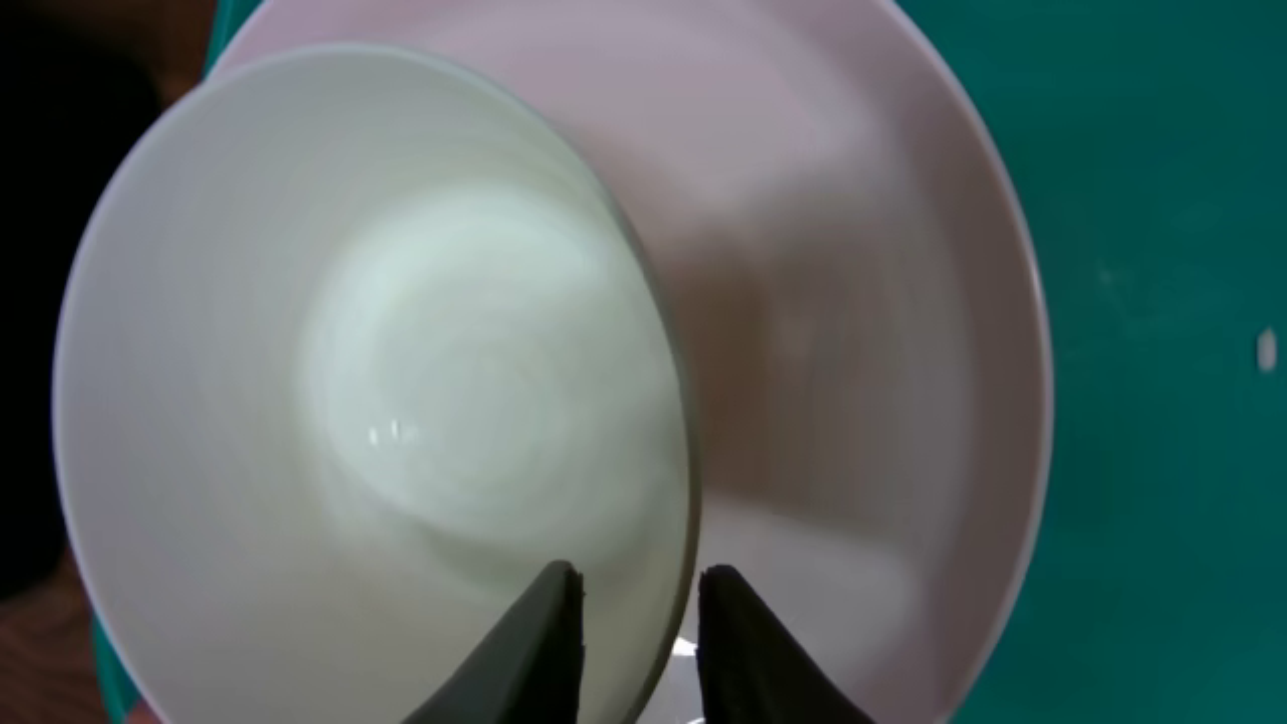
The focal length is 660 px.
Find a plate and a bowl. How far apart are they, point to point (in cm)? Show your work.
Plate: pixel (865, 302), depth ~ 11.9 cm
Bowl: pixel (385, 405), depth ~ 14.8 cm
Gap across the image ~ 10.1 cm
Depth gap = 14.8 - 11.9 = 2.9 cm
Total distance = sqrt(gap across the image**2 + depth gap**2) = sqrt(10.1**2 + 2.9**2) = 10.5 cm
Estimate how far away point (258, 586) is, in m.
0.13
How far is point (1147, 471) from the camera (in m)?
0.11
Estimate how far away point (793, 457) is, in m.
0.13
